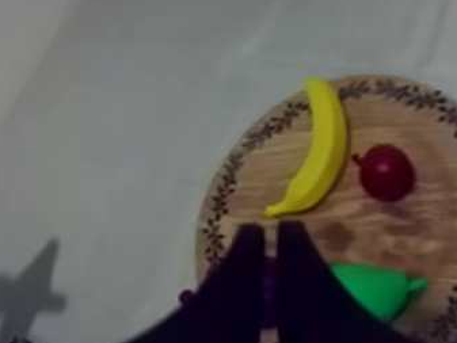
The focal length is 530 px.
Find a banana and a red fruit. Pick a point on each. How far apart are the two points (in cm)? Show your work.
Banana: pixel (315, 179), depth ≈ 48.2 cm
Red fruit: pixel (387, 170), depth ≈ 44.3 cm
Offset across the image ≈ 6.0 cm
Depth offset = 48.2 − 44.3 = 3.9 cm
Straight-line distance = √(offset across the image² + depth offset²) = √(6.0² + 3.9²) = 7.2 cm
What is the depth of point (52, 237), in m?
0.642
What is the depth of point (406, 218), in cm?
45.5
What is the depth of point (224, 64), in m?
0.652
